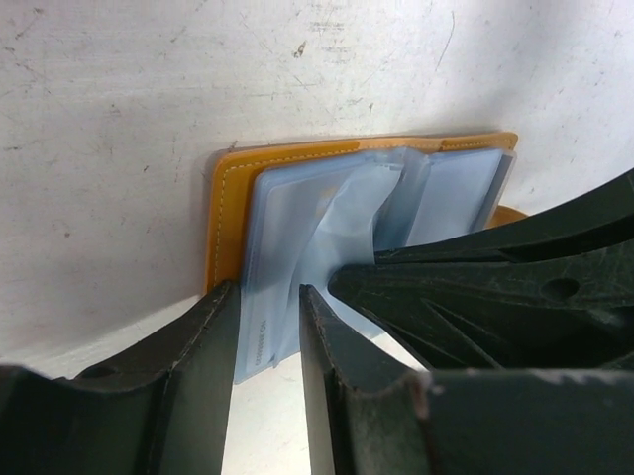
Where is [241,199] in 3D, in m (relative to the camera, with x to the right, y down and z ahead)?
(-0.024, -0.012, 0.134)

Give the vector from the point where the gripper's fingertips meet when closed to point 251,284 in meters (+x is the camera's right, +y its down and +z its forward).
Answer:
(-0.006, -0.002, 0.004)

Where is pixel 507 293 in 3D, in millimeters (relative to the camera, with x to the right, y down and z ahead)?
(59, 18, 138)

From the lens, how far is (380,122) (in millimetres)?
161

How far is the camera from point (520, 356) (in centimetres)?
15.6

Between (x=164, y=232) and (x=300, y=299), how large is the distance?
0.047 meters

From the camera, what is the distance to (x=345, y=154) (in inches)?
6.08

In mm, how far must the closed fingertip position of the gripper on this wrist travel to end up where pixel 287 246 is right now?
18

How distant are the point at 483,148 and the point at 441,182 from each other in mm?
32

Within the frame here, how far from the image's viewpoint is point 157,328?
146 mm

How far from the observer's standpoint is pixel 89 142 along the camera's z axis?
0.102m

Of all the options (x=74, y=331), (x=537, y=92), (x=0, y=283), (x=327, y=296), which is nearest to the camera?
(x=0, y=283)

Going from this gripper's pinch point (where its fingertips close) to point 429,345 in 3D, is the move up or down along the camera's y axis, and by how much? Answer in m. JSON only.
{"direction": "down", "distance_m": 0.023}

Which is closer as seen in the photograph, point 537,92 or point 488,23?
point 488,23

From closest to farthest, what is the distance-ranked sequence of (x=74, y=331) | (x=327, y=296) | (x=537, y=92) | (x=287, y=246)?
(x=74, y=331) → (x=287, y=246) → (x=327, y=296) → (x=537, y=92)

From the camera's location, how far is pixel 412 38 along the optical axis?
14.9cm

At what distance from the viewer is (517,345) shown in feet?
0.511

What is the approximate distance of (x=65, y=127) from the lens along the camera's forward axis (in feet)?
0.317

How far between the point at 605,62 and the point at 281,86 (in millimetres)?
208

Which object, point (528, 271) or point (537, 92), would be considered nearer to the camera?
point (528, 271)

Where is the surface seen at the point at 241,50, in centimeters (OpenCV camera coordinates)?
(-2.0, -5.0, 11.4)

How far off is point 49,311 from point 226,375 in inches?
2.18

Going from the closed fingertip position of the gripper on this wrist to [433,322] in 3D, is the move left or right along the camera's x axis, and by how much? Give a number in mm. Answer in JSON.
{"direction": "right", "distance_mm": 60}

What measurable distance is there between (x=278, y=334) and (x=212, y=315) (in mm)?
77

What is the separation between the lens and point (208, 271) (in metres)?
0.143

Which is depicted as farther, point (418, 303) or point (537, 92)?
point (537, 92)

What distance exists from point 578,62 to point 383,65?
0.446 feet
